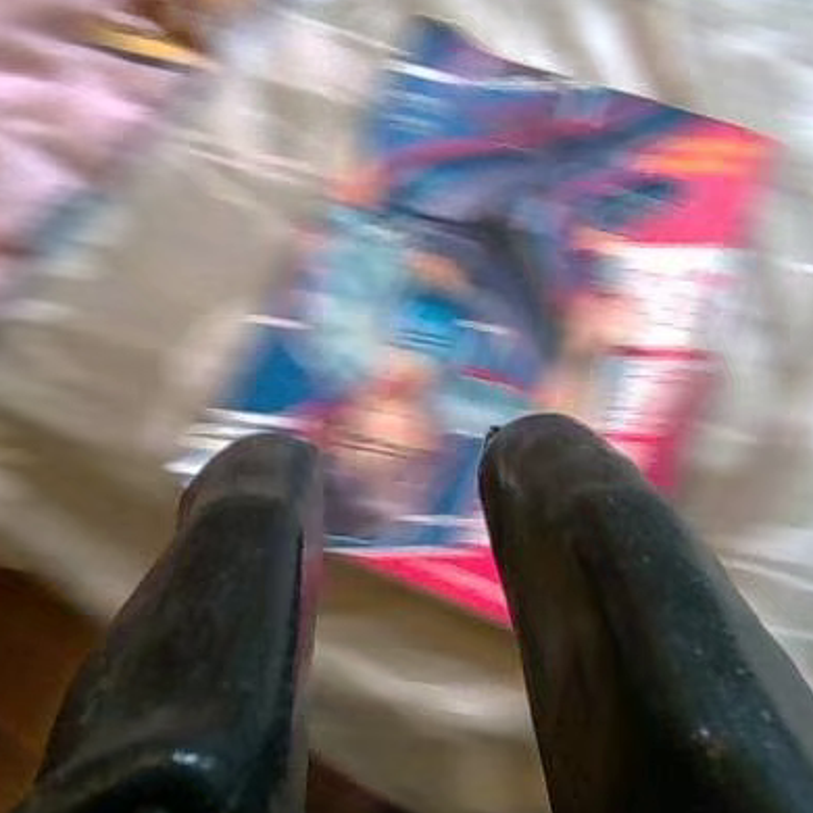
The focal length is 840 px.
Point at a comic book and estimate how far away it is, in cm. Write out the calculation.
Position in the image: (526, 247)
Edges: (312, 225), (693, 418)
Size in the image = √((693 − 312)² + (418 − 225)²) = 427 px
Actual size ≈ 15.2 cm
Depth = focal length × actual size ÷ size in the image = 840 × 15.2 ÷ 427 = 29.9 cm
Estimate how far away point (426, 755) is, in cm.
28.9
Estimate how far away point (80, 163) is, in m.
0.314
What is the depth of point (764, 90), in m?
0.333
